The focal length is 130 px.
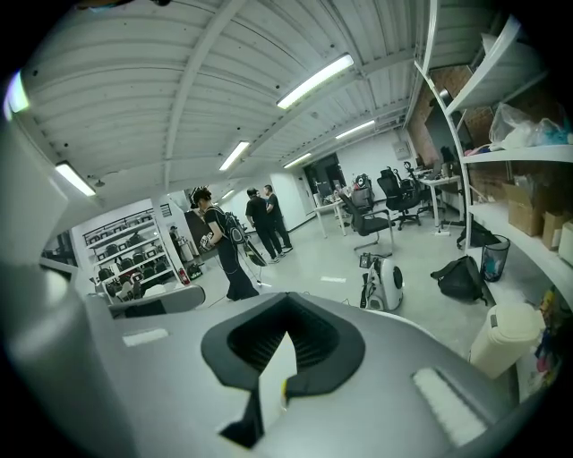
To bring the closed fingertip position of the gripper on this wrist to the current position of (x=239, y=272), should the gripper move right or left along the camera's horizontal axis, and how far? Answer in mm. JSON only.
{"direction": "left", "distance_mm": 567}

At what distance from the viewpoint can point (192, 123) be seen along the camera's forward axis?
5.124ft

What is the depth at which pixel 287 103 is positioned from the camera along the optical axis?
1.512 metres

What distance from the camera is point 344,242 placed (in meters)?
2.375

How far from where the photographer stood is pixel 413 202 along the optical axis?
1782 mm

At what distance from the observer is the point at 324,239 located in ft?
9.657

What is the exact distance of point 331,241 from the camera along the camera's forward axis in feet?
8.676

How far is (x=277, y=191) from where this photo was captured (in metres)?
4.701

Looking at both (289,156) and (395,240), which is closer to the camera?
(395,240)

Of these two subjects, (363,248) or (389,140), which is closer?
(363,248)

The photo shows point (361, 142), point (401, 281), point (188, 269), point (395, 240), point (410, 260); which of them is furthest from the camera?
point (361, 142)

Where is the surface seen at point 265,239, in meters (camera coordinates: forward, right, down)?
(2.666, -0.468, 0.245)

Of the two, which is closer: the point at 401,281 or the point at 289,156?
the point at 401,281

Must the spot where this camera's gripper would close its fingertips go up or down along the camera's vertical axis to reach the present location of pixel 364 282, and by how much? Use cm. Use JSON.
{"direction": "down", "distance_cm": 37.5}

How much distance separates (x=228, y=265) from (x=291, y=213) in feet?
12.376

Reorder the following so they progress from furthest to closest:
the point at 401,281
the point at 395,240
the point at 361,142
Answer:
the point at 361,142 → the point at 395,240 → the point at 401,281

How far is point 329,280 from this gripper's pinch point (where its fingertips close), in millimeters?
1593

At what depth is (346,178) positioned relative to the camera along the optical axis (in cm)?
447.7

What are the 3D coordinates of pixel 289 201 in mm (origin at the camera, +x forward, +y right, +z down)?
(5003, 28, -953)

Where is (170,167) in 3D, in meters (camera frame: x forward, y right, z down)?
(2.385, -2.737, -1.376)

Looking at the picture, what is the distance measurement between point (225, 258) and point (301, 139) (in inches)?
151.73

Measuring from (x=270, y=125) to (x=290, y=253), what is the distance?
2807 millimetres

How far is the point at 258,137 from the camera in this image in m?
2.801

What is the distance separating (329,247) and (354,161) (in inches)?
140.19

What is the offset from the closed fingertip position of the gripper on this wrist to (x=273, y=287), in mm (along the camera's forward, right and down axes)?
(1665, -206, 787)

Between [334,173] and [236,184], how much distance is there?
3.884 meters

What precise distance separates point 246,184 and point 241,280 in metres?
4.405
